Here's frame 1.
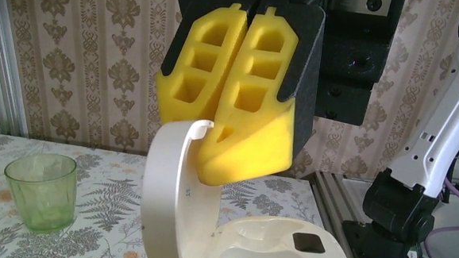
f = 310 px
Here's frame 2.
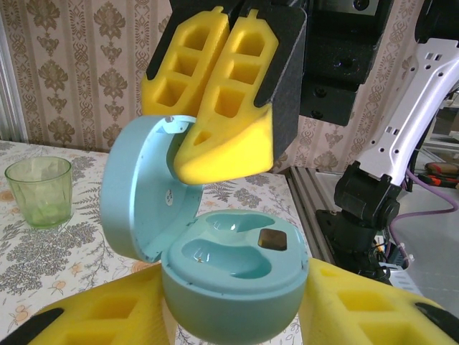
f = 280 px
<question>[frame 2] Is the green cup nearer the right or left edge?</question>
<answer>Left</answer>
